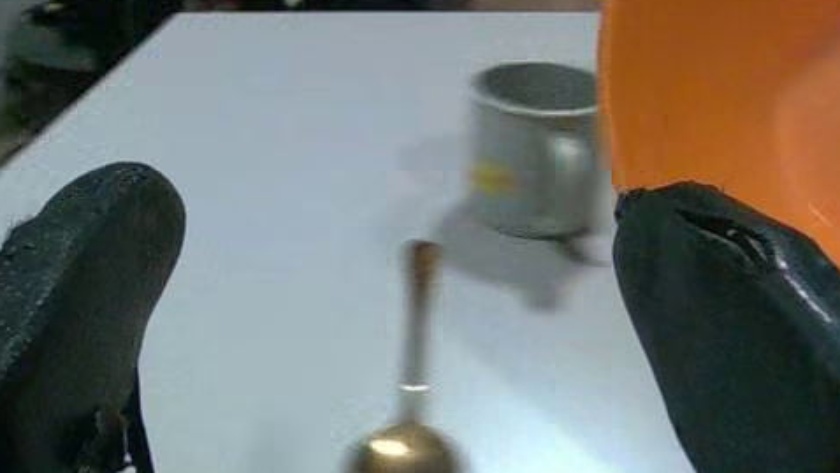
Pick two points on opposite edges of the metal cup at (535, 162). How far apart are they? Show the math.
True size ≈ 10.2 cm
Edges: (535, 62), (535, 238)
Apparent size = 238 − 62 = 176 px
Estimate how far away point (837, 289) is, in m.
0.067
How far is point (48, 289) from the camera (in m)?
0.067
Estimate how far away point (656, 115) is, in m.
0.234
